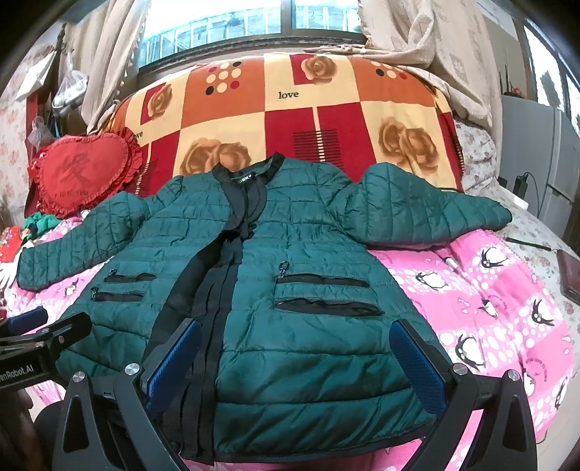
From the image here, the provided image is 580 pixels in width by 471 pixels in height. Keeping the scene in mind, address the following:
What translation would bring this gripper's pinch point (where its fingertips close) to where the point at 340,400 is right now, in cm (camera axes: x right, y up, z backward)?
(3.4, -6.9, -0.9)

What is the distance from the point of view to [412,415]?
0.393 feet

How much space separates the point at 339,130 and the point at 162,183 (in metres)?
0.504

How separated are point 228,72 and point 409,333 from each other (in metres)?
0.765

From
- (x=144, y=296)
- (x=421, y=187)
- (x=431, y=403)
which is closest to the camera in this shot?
(x=431, y=403)

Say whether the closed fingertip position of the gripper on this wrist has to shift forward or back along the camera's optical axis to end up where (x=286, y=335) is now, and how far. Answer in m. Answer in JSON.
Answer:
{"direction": "forward", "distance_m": 0.058}

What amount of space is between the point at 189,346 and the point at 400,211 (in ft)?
1.294

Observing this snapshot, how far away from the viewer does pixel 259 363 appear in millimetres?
163

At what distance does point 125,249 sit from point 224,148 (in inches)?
14.08

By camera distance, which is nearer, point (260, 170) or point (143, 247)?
point (143, 247)

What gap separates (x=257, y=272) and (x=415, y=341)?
0.210 m

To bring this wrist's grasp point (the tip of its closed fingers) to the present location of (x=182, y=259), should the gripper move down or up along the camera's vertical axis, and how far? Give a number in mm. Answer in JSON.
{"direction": "up", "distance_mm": 32}

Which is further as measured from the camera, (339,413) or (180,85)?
(180,85)

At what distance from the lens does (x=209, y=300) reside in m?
0.222

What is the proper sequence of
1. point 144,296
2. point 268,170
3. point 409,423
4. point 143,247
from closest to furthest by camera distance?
1. point 409,423
2. point 144,296
3. point 143,247
4. point 268,170

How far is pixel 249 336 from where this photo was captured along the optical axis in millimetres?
187

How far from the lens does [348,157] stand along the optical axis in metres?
0.506

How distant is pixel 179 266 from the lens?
27.6 centimetres

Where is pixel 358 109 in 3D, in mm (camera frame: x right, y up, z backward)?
(178, 398, -489)

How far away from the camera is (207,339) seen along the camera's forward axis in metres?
0.179

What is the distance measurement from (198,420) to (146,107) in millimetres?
864

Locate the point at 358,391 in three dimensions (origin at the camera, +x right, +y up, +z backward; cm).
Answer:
(5.1, -10.2, -14.3)

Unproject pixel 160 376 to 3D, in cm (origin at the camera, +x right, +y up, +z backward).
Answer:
(-4.9, -4.4, -6.4)

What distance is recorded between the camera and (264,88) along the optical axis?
49.8 centimetres

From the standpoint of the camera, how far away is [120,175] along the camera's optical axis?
52.6 centimetres

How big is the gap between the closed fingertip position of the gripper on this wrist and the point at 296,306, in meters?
0.096

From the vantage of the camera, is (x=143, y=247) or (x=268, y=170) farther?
(x=268, y=170)
